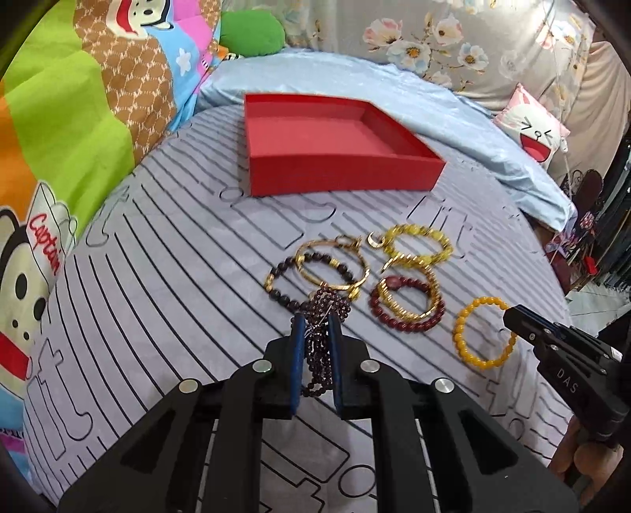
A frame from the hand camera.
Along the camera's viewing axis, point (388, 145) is 36.7 centimetres out.
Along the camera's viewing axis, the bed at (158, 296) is 15.8 centimetres out.
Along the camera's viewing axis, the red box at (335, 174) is 24.5 centimetres out.
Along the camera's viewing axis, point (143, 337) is 13.7 centimetres out.
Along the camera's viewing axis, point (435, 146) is 42.5 centimetres out.
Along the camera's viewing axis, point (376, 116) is 38.2 centimetres out.
